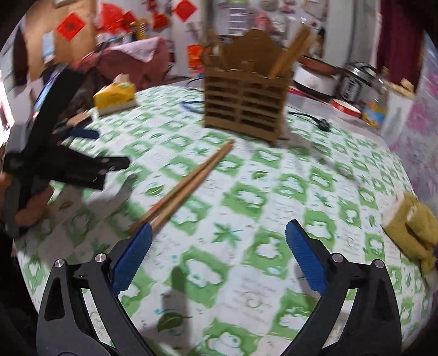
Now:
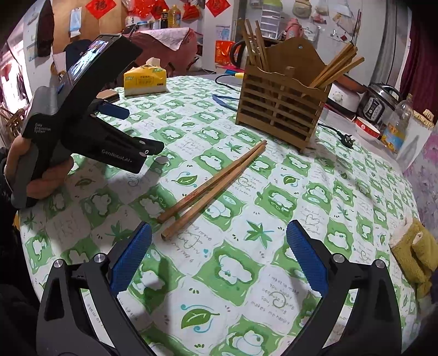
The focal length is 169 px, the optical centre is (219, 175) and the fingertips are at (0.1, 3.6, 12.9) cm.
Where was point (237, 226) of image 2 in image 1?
[203, 229]
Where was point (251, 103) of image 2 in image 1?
[214, 104]
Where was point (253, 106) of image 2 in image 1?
[218, 107]
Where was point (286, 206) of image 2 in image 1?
[255, 203]
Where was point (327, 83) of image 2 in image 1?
[285, 70]
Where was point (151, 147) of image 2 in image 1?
[116, 163]
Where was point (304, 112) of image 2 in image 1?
[268, 104]
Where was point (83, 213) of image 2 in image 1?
[67, 234]
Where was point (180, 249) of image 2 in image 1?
[150, 257]
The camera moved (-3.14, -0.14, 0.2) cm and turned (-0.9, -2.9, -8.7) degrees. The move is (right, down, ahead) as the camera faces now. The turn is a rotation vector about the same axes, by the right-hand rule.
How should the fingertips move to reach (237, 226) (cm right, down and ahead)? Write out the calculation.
Match in image 1: (203, 229)
Lens distortion: small
Corrected for the turn = (203, 229) rotated by (0.9, 2.9, 8.7) degrees = (204, 223)
Disparity in x = 204 - 237 = -33 px
Pixels from centre = 204 - 219 = -15 px
Depth = (focal length × move right - pixels from centre × move ahead) / disparity = (169 × (-3.14) - (-15) × 0.2) / (-33) = (-530.66 - (-3)) / (-33) = -527.66 / (-33) = 16.0 cm
Right of the camera ≈ 1.7 cm
Down from the camera ≈ 5.0 cm
Offset = (right, down, depth) - fingertips = (1.7, 5.0, 16.0) - (0.1, 3.6, 12.9) = (1.6, 1.4, 3.1) cm
Between the fingers? no
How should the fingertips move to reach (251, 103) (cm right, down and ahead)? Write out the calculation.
Match in image 1: (214, 104)
Lens distortion: too large to triangulate
Depth by eye ≈ 28.1 cm
Right of the camera ≈ 5.7 cm
Down from the camera ≈ -12.9 cm
Offset = (right, down, depth) - fingertips = (5.7, -12.9, 28.1) - (0.1, 3.6, 12.9) = (5.6, -16.5, 15.2) cm
Between the fingers? no
